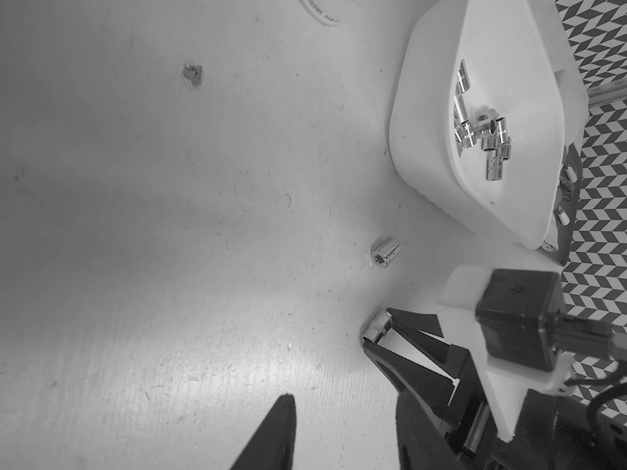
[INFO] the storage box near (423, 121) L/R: Right.
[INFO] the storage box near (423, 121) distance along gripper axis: 5.7 inches.
